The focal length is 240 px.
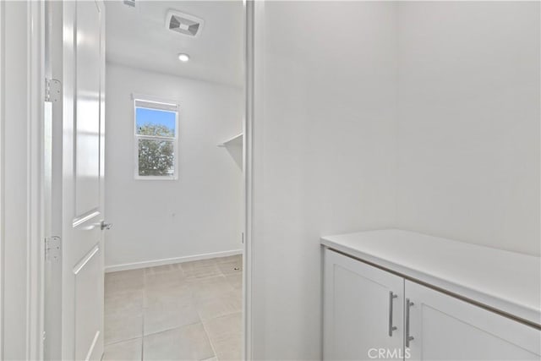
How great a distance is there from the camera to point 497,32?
1.19m

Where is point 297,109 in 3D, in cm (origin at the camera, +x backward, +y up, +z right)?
(-129, 38, 14)

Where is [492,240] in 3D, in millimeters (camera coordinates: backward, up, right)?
(-1201, -300, 1109)

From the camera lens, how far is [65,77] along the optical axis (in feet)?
3.22

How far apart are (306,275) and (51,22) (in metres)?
1.58

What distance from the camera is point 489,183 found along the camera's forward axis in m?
1.21

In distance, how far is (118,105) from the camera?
10.4ft

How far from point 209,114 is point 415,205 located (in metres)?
3.13

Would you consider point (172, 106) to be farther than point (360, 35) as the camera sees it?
Yes

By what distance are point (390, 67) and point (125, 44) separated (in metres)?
2.75

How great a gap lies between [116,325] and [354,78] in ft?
8.47

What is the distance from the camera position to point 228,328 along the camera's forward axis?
1.95m

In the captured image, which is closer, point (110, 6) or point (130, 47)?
point (110, 6)

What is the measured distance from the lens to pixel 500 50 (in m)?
1.18

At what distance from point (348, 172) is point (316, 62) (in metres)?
0.66

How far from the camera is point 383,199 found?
1.60m

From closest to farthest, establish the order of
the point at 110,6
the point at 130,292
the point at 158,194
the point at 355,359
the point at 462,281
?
the point at 462,281, the point at 355,359, the point at 110,6, the point at 130,292, the point at 158,194

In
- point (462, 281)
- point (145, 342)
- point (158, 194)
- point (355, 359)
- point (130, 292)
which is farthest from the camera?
point (158, 194)

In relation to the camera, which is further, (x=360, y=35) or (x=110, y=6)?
(x=110, y=6)

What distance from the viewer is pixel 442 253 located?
1.11 metres

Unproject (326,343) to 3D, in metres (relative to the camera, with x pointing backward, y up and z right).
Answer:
(-1.30, -0.89, 0.31)

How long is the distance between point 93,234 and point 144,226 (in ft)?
6.83

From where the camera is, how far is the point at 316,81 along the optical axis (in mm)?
1349
